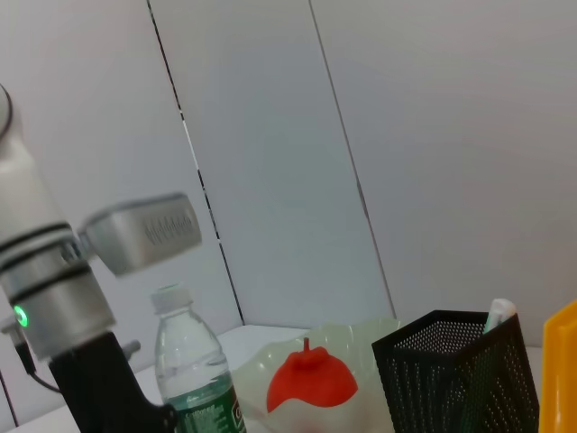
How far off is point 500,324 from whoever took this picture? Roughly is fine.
I'd estimate 36 cm.
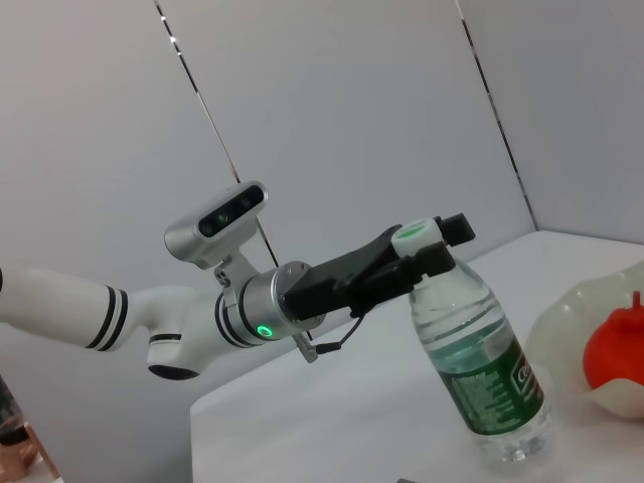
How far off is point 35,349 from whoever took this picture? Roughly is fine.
I'd estimate 83 cm.
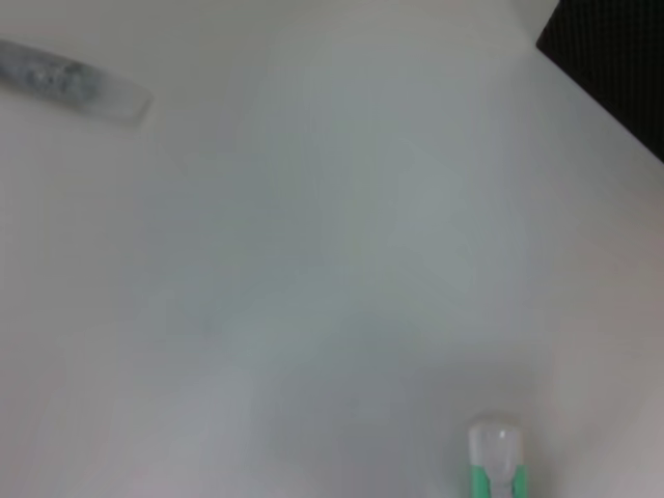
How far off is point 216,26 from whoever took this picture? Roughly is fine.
I'd estimate 22 cm.
